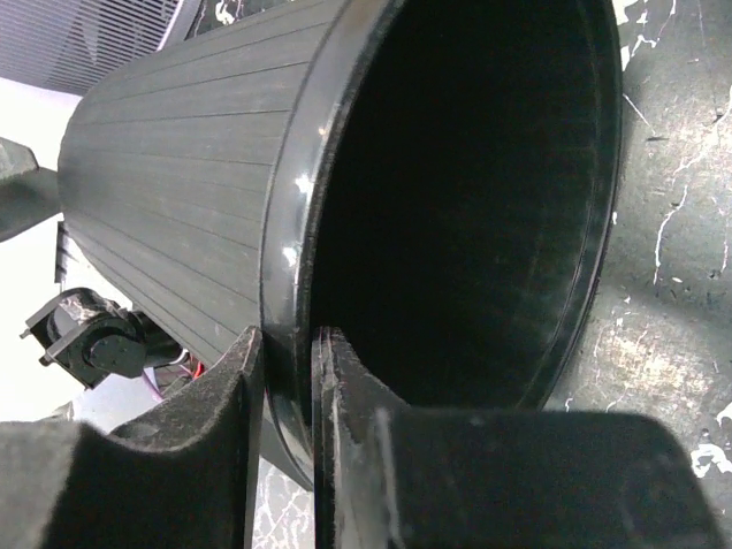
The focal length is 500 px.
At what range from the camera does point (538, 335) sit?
0.292 metres

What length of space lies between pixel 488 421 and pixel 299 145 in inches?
3.97

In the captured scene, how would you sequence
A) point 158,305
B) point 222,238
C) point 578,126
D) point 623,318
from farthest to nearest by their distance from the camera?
point 623,318
point 578,126
point 158,305
point 222,238

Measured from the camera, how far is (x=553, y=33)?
231 mm

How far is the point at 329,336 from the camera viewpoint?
130 millimetres

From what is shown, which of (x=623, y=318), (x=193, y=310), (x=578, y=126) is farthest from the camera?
(x=623, y=318)

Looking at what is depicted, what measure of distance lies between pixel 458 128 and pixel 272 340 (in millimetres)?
182

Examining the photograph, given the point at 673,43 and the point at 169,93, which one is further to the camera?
the point at 673,43

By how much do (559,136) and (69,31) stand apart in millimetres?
447

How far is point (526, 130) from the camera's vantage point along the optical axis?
0.887 ft

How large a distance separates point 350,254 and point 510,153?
0.337 feet

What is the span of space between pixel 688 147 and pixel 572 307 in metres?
0.101

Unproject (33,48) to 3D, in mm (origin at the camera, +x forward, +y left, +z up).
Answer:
(442, 314, 214)

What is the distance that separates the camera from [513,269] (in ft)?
0.972

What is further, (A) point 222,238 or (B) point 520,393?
(B) point 520,393

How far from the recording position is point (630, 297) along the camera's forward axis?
0.294 metres

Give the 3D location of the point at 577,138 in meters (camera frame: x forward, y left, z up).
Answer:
(0.269, -0.108, 0.070)

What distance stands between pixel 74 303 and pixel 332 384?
1.407 feet

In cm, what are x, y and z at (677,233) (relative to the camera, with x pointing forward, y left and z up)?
(28.0, -16.4, 2.2)

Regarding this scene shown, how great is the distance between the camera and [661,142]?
281mm

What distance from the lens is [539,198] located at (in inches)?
11.30

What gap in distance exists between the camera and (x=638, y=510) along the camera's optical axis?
0.105ft

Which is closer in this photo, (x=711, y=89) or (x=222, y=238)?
(x=222, y=238)
